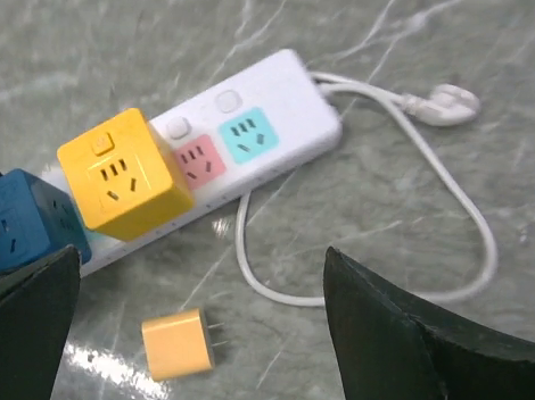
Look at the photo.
Q1. Does a forward move of 100 millimetres take the gripper's fingertips past the power strip? (Y/N)
A1. N

Q2. Is the yellow cube adapter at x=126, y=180 positioned on the right or on the left of the power strip, as seen in the image?
A2. left

Q3. Does forward motion of 170 millimetres put the gripper's fingertips on the far side of the point level with the yellow cube adapter? (Y/N)
A3. Y

